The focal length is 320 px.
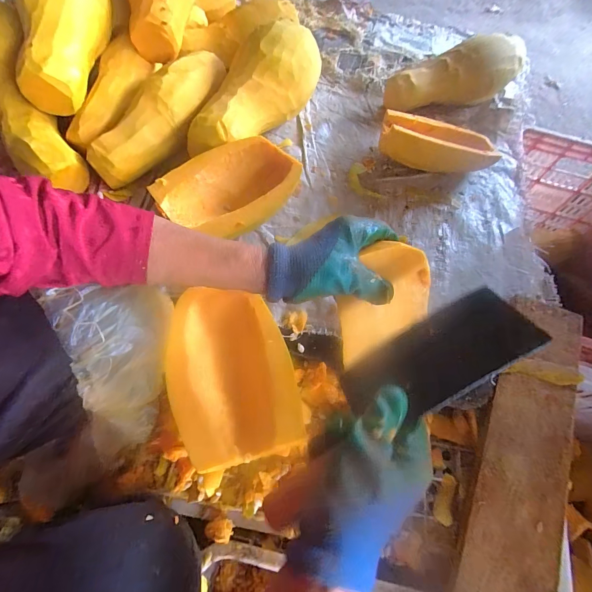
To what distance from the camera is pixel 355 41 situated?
796mm

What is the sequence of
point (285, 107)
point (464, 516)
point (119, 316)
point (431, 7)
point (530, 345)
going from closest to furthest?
point (530, 345) < point (119, 316) < point (464, 516) < point (285, 107) < point (431, 7)

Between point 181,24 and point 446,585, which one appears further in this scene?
point 181,24

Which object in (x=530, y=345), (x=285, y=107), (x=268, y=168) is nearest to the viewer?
(x=530, y=345)

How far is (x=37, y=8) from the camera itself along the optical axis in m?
0.442

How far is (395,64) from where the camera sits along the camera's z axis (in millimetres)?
738

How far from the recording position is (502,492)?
35.6 cm

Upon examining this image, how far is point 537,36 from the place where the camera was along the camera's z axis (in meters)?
1.648

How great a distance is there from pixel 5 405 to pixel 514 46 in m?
0.942

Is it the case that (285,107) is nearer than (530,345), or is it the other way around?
(530,345)

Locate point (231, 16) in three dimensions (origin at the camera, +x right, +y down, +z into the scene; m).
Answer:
(-0.127, -0.550, 0.624)

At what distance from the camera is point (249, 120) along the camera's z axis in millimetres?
506

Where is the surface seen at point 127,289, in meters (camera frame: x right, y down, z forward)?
(-0.160, -0.007, 0.299)

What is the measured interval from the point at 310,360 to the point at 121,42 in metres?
0.606

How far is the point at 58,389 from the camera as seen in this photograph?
0.294 meters

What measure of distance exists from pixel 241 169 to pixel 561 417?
1.781 ft

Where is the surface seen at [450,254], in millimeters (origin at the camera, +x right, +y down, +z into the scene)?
(250, -67, 512)

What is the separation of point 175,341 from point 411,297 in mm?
260

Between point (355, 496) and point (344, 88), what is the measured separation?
0.764m

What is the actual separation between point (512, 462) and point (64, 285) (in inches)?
19.76

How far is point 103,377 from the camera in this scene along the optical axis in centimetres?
28.9

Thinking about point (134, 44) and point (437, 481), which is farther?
point (134, 44)

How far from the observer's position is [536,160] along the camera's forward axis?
0.742 m
